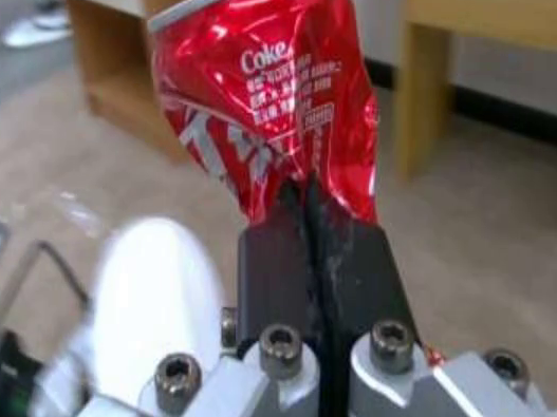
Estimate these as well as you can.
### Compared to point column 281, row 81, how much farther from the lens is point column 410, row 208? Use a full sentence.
From the viewpoint, point column 410, row 208 is farther than point column 281, row 81 by approximately 91.7 cm.

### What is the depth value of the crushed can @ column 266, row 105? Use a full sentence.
The range from the camera to the crushed can @ column 266, row 105 is 11.9 cm.

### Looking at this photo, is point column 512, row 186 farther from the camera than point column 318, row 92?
yes

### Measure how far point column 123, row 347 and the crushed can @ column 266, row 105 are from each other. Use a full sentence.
In the real scene, point column 123, row 347 and the crushed can @ column 266, row 105 are separated by 27.4 cm, point to point.

